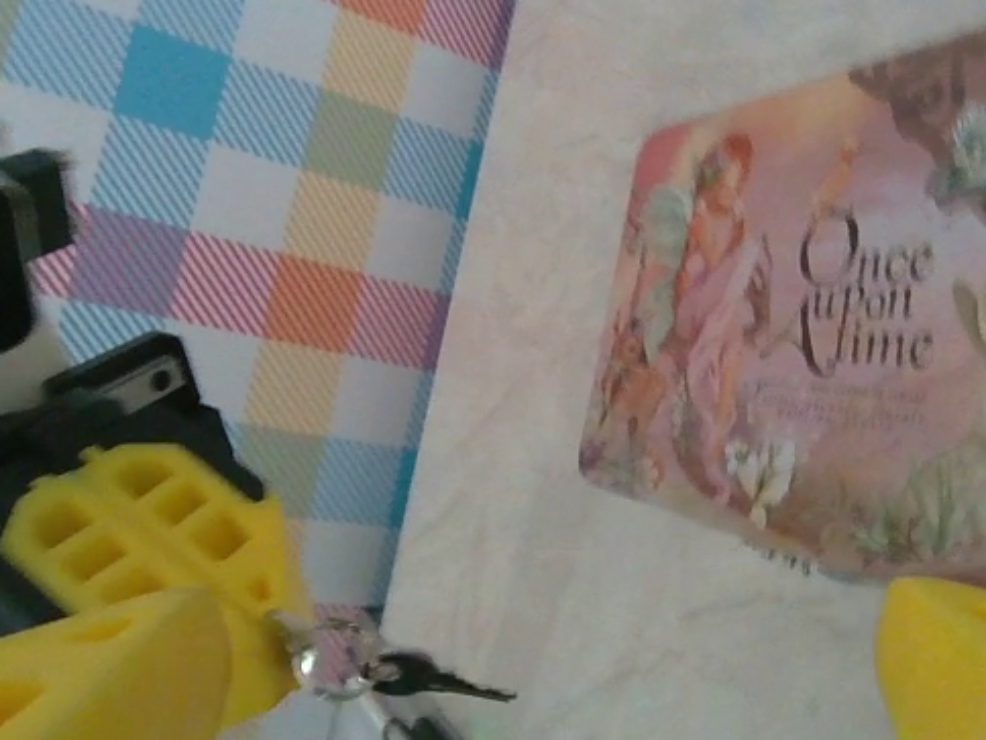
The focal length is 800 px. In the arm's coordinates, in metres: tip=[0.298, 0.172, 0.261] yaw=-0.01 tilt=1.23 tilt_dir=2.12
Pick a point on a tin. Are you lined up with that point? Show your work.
Tin: pixel (872, 323)
Going straight down, the gripper lands: right of the image
Error right in the image ≈ -0.057 m
Error up in the image ≈ 0.108 m
Image right, in the arm's axes = (cos(yaw), sin(yaw)) = (cos(-0.01), sin(-0.01)) = (1.000, -0.010)
Image up, in the arm's axes = (-sin(yaw), cos(yaw)) = (0.010, 1.000)
Move = error right × image right + error up × image up = -0.057 × (1.000, -0.010) + 0.108 × (0.010, 1.000) = (-0.056, 0.109) m
Goal = tip + move = (0.298, 0.172) + (-0.056, 0.109) = (0.242, 0.281) m
Distance to move = √((-0.056)² + 0.109²) = 0.123 m
Lined up (within 0.02 m)? 0.123 ≥ 0.02, so no
